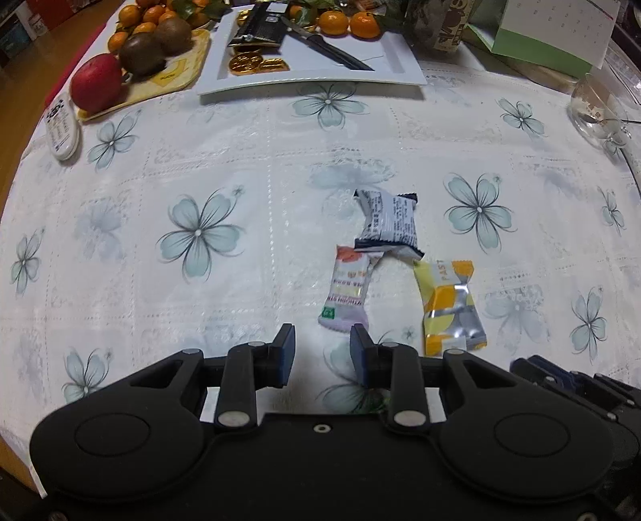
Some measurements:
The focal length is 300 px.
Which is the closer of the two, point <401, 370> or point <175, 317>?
point <401, 370>
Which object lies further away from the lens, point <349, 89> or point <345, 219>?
point <349, 89>
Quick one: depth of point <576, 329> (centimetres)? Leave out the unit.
22.0
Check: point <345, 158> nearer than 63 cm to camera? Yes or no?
Yes.
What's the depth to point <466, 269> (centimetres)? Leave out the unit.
22.6
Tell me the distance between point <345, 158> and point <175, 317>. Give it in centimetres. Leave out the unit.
19.9
